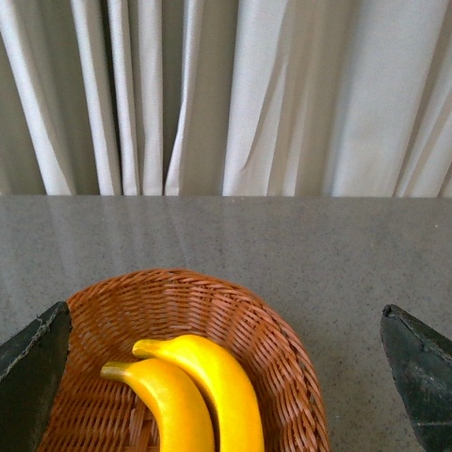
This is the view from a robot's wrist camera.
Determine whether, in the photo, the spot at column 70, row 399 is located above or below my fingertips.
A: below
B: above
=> A: below
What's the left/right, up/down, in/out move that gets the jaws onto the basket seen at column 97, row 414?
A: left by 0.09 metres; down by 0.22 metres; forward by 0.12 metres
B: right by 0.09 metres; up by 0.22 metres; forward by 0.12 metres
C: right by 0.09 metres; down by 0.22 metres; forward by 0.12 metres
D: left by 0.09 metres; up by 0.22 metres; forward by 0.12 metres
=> A: left by 0.09 metres; down by 0.22 metres; forward by 0.12 metres
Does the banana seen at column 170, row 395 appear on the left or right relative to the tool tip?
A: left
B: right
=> A: left
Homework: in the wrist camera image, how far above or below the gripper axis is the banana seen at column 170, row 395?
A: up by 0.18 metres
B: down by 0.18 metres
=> B: down by 0.18 metres
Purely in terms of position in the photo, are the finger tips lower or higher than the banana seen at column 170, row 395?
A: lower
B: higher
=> B: higher
